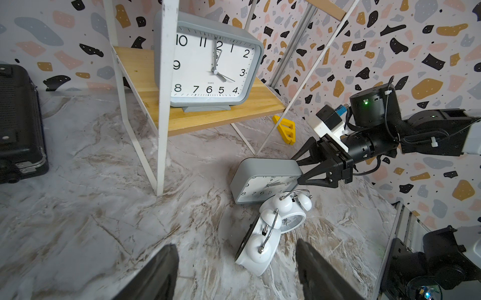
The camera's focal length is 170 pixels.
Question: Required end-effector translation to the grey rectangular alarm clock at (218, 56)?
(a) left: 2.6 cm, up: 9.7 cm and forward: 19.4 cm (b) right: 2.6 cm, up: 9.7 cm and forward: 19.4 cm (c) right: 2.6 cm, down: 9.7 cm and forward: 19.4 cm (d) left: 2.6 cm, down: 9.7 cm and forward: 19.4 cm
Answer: (a)

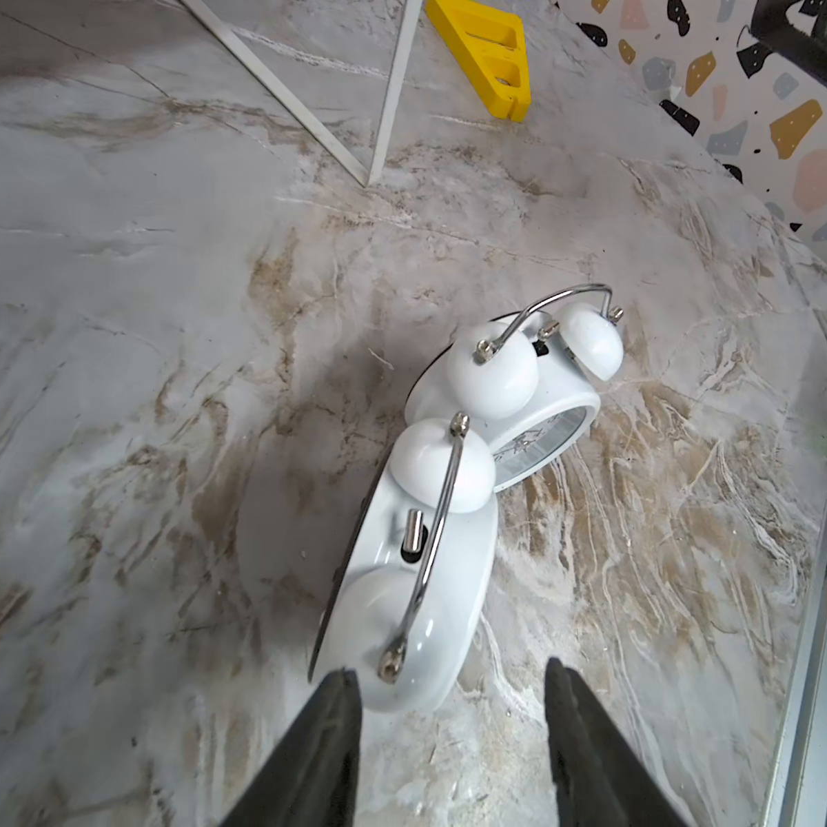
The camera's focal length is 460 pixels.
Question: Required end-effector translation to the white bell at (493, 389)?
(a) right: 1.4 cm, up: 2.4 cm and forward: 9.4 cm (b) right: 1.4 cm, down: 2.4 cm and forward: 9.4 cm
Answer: (a)

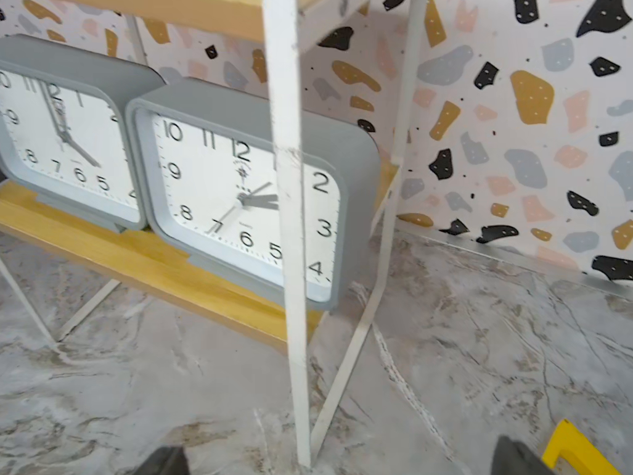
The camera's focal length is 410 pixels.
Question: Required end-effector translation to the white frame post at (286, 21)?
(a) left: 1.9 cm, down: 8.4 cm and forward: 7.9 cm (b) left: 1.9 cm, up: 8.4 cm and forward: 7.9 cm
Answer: (b)

